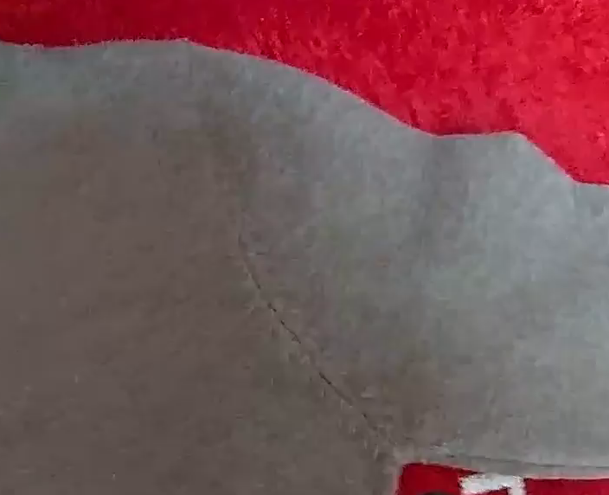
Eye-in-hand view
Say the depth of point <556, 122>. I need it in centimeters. The range from the camera to point <556, 122> is 30.2 cm.
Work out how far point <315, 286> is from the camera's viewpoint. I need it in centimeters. The range from the camera to point <315, 286> is 22.3 cm.
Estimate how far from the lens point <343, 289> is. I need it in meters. In camera coordinates, point <343, 289> has a depth of 0.224 m.
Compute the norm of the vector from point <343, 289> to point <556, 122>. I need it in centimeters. Point <556, 122> lies at a distance from point <343, 289> of about 19.1 cm.
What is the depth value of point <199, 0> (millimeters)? From where the picture was taken, point <199, 0> is about 275 mm away.
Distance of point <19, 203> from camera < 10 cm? No.
